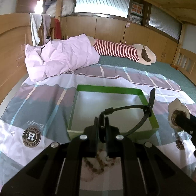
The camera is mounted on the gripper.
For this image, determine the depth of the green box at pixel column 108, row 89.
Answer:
37.6cm
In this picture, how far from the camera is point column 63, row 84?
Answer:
46.8cm
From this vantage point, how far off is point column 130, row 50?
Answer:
90.0cm
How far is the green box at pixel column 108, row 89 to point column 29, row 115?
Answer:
34.5cm
